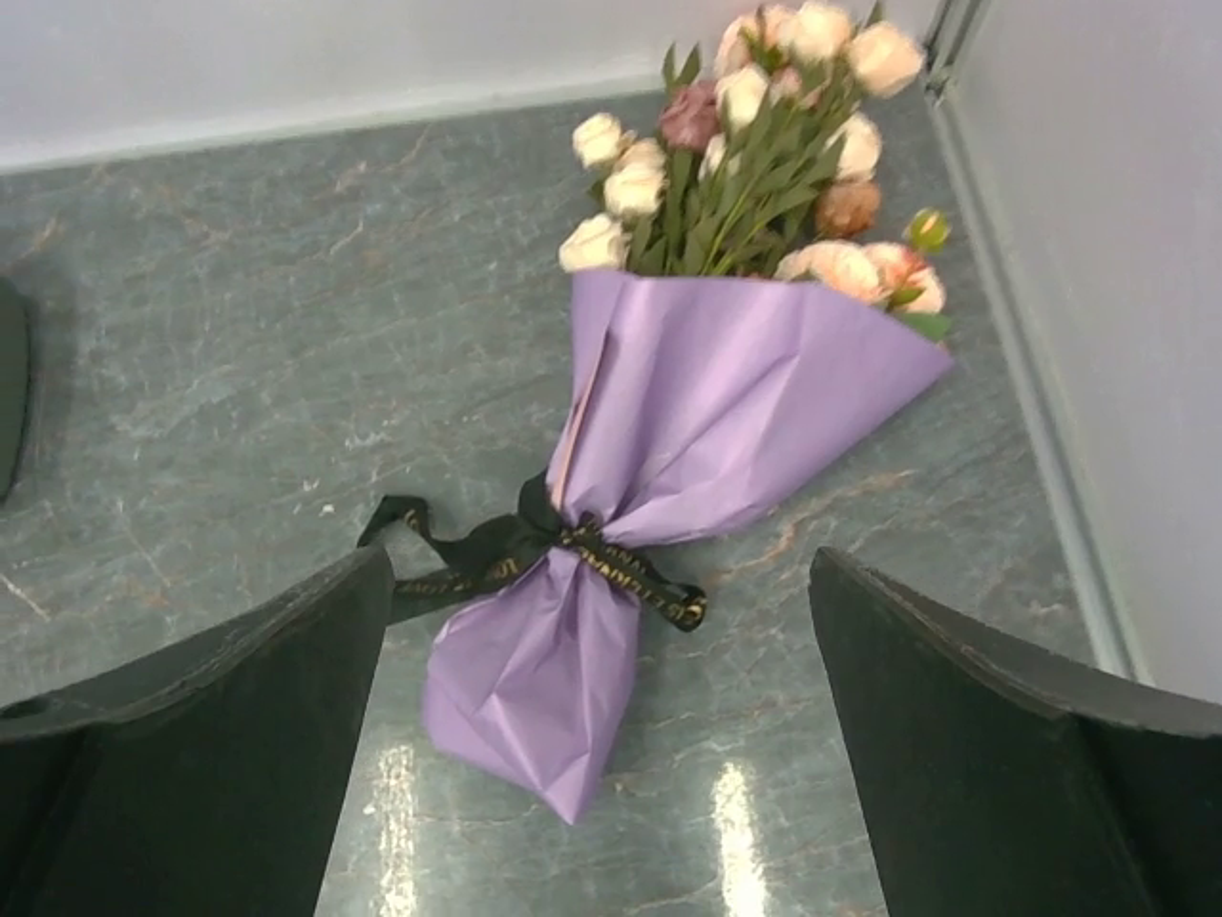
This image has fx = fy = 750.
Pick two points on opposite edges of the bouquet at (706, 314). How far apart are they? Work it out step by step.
Physical span ≈ 50.4 cm
Endpoints: (431, 649), (921, 55)
Span in the image = √((921 − 431)² + (649 − 55)²) = 770 px
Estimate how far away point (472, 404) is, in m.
0.55
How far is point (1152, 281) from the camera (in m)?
0.45
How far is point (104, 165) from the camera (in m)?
0.66
